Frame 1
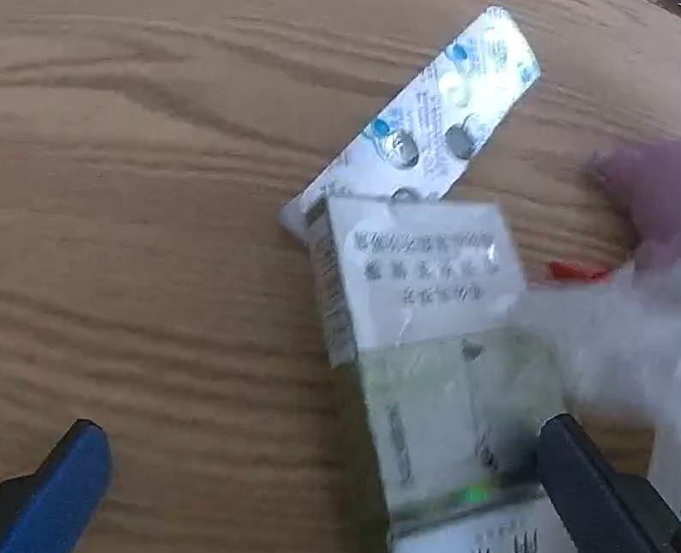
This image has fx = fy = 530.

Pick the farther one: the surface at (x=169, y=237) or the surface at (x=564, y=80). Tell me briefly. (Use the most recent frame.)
The surface at (x=564, y=80).

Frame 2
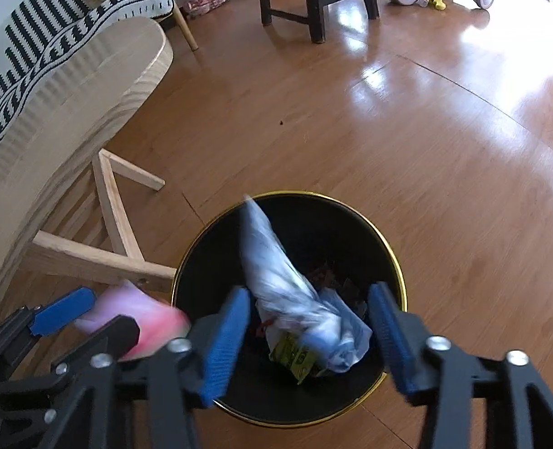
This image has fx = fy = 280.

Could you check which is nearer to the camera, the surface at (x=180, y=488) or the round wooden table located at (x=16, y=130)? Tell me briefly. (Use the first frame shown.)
It looks like the surface at (x=180, y=488) is nearer.

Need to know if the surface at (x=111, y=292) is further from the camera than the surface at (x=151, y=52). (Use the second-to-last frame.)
nope

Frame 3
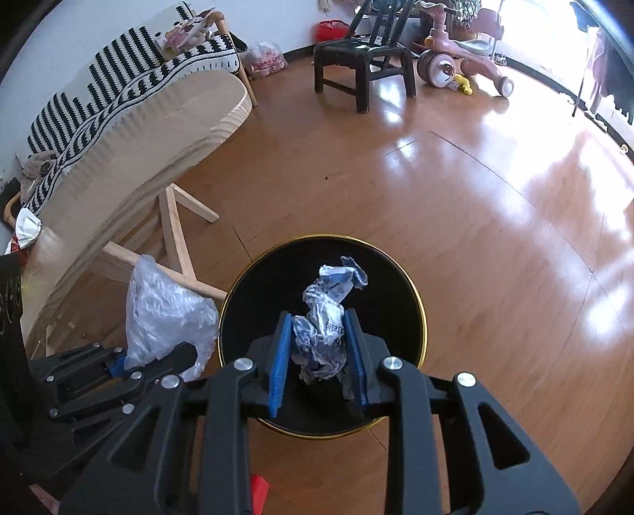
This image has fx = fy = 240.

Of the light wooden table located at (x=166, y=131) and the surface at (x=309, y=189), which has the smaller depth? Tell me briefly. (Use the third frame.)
Pretty sure it's the light wooden table located at (x=166, y=131).

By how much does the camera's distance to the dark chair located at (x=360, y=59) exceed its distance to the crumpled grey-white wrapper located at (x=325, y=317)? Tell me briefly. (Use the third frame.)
It's 23.5 inches farther away.

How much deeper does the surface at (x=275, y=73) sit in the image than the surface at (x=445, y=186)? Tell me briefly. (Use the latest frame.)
My estimate is 32.1 inches.

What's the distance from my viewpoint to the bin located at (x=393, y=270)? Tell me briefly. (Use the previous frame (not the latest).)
Approximately 9.4 inches.

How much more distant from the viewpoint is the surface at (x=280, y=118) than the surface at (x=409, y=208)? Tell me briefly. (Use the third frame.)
by 14.9 inches

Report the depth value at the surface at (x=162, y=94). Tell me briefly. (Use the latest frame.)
Close to 13.1 inches.

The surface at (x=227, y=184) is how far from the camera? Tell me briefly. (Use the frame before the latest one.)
Roughly 26.8 inches from the viewpoint.

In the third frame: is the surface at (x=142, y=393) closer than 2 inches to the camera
nope

